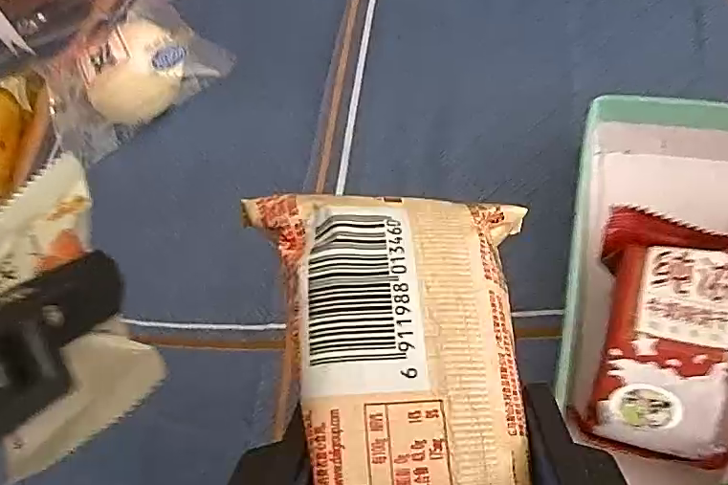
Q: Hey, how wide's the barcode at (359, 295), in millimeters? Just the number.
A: 16
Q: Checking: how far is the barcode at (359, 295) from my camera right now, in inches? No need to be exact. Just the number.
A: 4
